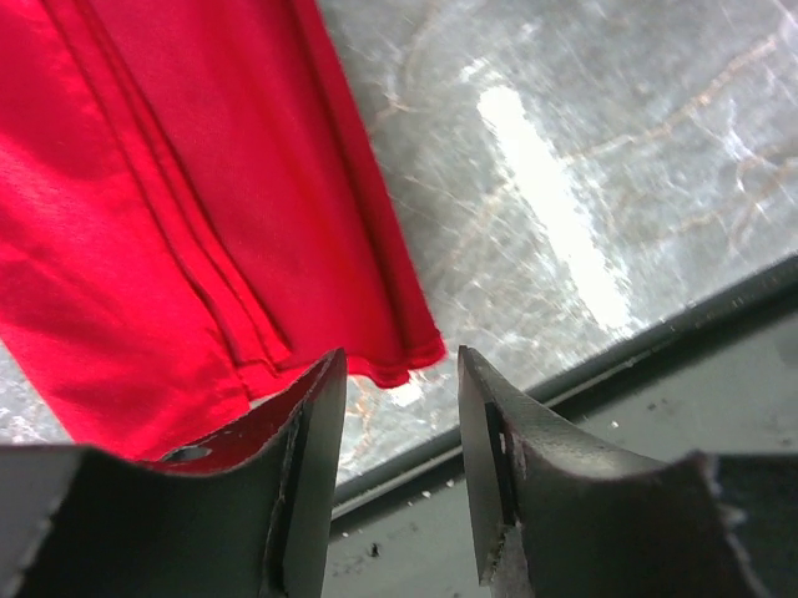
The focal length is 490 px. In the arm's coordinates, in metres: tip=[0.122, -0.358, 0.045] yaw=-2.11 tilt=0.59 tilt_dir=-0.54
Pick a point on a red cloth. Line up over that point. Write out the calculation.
Red cloth: at (201, 237)
Where the gripper would land: (401, 328)
Error right in the picture ≈ -0.069 m
Error up in the picture ≈ 0.034 m
Picture right, in the arm's axes = (cos(yaw), sin(yaw)) = (cos(-2.11), sin(-2.11)) = (-0.513, -0.858)
Picture up, in the arm's axes = (-sin(yaw), cos(yaw)) = (0.858, -0.513)
Move = error right × picture right + error up × picture up = -0.069 × (-0.513, -0.858) + 0.034 × (0.858, -0.513) = (0.065, 0.042) m
Target = tip + move = (0.122, -0.358) + (0.065, 0.042) = (0.187, -0.316) m
Length of the move = √(0.065² + 0.042²) = 0.077 m
Already lined up (within 0.02 m)? 0.077 ≥ 0.02, so no
